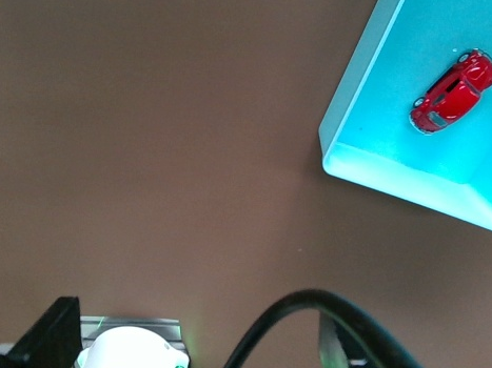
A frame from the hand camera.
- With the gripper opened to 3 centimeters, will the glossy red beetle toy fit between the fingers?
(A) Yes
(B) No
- B
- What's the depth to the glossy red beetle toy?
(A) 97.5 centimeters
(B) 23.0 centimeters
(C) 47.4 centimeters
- C
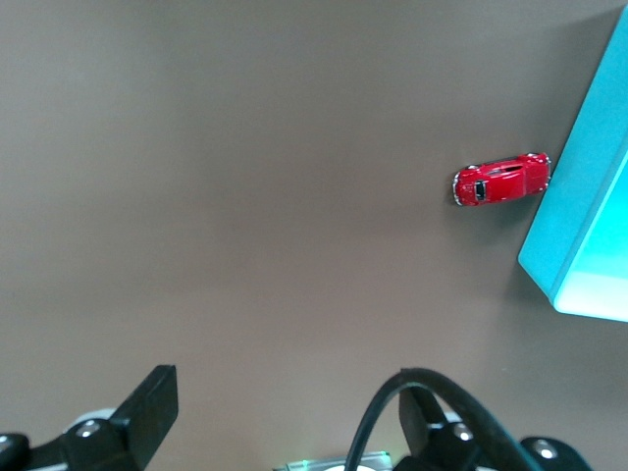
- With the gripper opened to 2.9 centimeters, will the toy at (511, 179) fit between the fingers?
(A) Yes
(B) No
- B
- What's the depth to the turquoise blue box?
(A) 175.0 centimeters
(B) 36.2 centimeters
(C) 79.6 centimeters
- B
